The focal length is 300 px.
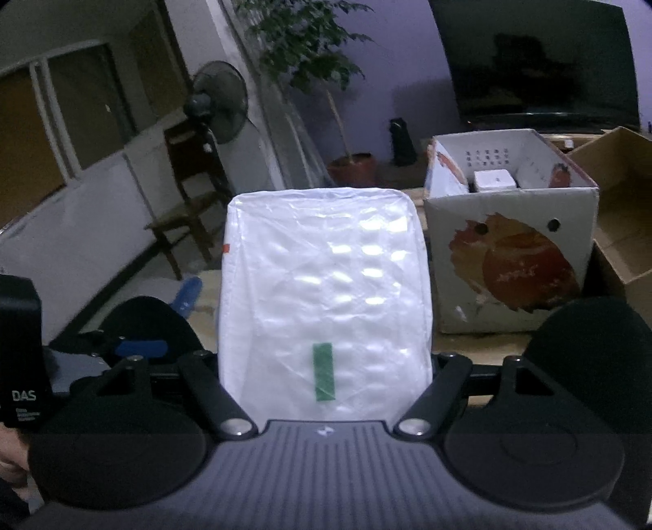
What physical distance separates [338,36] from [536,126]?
3.411ft

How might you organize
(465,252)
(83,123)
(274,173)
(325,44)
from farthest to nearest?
(83,123) → (274,173) → (325,44) → (465,252)

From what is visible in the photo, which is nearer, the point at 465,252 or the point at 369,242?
the point at 369,242

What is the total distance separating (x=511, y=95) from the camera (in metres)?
1.04

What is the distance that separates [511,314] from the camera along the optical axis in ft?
1.12

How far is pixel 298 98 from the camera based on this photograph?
62.52 inches

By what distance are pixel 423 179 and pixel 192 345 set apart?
1.22 m

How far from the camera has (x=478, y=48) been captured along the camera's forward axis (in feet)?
3.15

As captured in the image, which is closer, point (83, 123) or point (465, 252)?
point (465, 252)

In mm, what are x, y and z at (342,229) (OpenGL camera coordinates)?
(5, 12, -101)

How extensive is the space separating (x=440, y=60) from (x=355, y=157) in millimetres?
734

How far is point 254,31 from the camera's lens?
1086 millimetres

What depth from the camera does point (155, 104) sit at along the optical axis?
2284 millimetres

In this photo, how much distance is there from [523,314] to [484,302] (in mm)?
60

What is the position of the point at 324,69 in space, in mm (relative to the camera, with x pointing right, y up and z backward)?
(-10, 886, -1158)

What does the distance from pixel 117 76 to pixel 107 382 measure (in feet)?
11.38

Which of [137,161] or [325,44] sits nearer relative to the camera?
[325,44]

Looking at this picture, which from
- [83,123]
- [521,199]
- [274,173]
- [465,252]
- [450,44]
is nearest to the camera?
[521,199]

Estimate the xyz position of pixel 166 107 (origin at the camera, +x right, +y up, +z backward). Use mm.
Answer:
(-1510, 1494, -2277)

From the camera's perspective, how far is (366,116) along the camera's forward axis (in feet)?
5.18

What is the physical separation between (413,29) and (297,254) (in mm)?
1722

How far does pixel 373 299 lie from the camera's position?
95mm

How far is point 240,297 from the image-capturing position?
93mm
